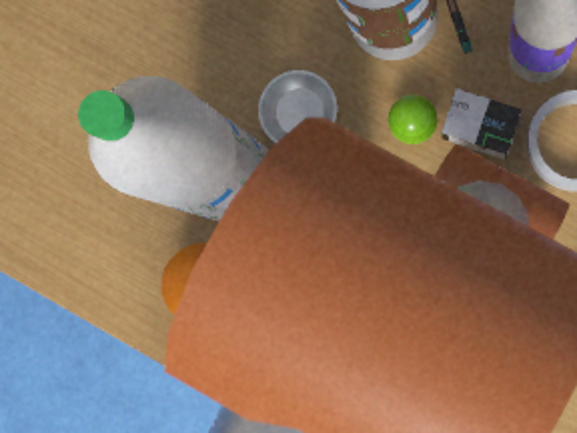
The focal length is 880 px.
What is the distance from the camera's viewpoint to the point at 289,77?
86.2 centimetres

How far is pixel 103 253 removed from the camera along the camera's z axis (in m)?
0.898

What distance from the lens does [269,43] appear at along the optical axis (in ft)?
2.896

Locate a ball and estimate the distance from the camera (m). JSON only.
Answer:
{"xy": [411, 119], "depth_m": 0.800}

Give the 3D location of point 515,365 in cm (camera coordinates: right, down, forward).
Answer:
(5.6, 3.7, 20.9)

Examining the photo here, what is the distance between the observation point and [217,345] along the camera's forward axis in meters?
0.232

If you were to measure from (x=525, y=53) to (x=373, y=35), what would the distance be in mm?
136

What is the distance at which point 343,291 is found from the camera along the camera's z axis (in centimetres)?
22.0

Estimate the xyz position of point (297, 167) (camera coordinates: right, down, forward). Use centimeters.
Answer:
(0.3, -1.3, 23.3)

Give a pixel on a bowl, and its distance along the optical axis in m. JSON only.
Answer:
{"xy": [295, 103], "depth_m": 0.868}

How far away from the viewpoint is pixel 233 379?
235 millimetres

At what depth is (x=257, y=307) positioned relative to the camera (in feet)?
0.734

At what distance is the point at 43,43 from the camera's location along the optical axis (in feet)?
3.054
